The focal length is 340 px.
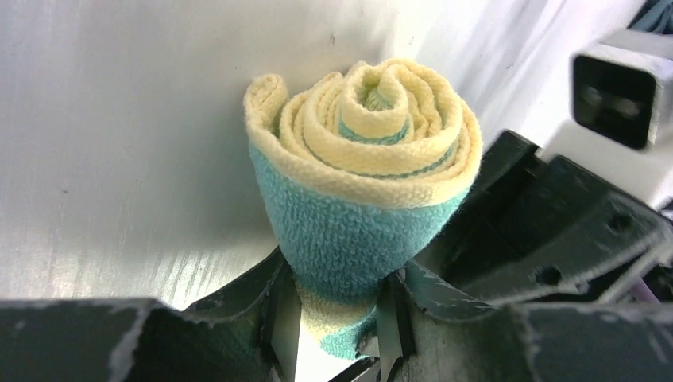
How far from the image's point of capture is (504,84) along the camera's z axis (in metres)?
0.24

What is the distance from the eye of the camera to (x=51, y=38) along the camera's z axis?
6.2 centimetres

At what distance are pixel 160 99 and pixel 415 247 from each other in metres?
0.07

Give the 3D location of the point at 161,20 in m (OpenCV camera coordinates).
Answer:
(-0.037, -0.036, 0.073)

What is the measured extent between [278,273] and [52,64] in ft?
0.22

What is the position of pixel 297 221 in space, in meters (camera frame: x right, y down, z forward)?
(-0.009, 0.007, 0.084)

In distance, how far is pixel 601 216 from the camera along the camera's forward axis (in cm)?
13.8

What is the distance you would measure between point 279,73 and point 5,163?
0.212 feet

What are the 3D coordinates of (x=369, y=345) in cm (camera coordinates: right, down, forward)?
(1.3, 6.3, 13.9)

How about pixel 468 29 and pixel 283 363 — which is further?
pixel 468 29

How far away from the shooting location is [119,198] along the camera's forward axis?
0.279ft

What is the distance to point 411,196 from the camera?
7.6cm

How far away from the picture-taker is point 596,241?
0.14m

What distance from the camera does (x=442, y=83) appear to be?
0.308ft

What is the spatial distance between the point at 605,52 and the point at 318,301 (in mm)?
163

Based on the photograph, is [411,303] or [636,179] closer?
[411,303]

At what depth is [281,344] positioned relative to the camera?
0.08 meters

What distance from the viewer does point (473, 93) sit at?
20.5 cm

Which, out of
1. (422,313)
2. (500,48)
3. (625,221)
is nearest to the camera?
(422,313)

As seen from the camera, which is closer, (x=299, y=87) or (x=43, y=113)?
(x=43, y=113)

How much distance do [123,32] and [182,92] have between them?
17 mm

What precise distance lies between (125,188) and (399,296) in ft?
0.23

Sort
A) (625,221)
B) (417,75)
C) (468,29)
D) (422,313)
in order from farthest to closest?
(468,29), (625,221), (417,75), (422,313)
